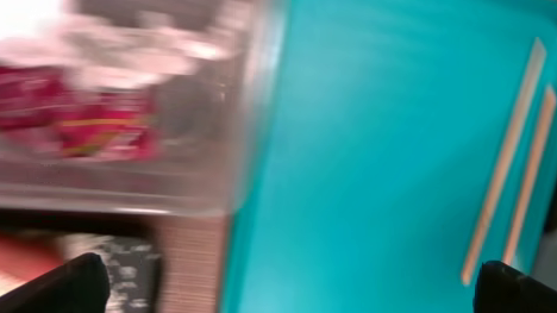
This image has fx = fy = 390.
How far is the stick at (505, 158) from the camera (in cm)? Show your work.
Physical span ≈ 24.6 cm
Edges: (465, 285), (542, 43)
Span in pixels = √((542 − 465)² + (285 − 43)²) = 254 px
Depth = focal length × physical span / span in pixels = 390 × 24.6 / 254 = 37.8 cm
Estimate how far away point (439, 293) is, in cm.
38.4
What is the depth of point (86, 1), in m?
0.266
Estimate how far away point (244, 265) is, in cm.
33.0
